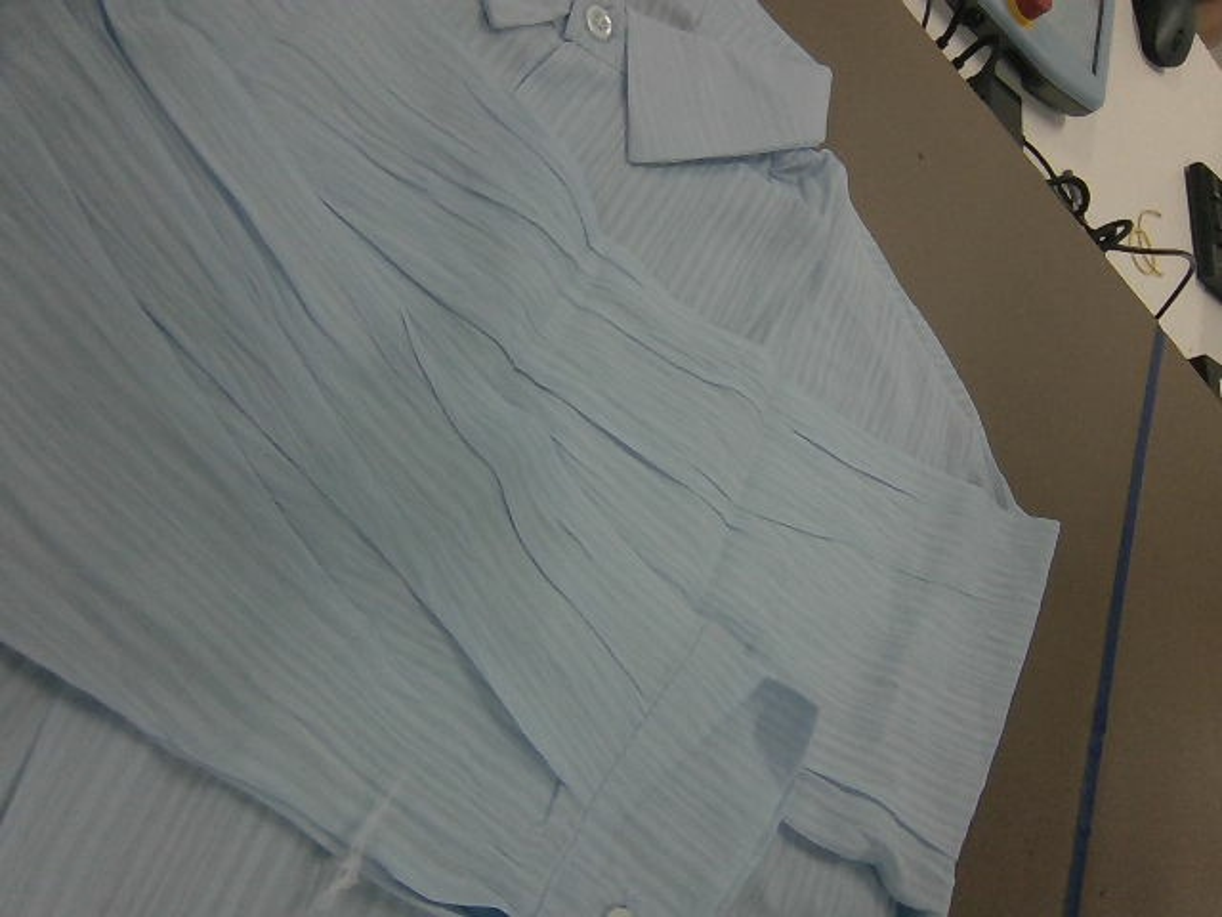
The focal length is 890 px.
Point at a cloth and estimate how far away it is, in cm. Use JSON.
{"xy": [291, 419], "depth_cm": 22.9}
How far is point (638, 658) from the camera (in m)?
0.274
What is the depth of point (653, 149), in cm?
33.0
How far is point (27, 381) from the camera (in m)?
0.197
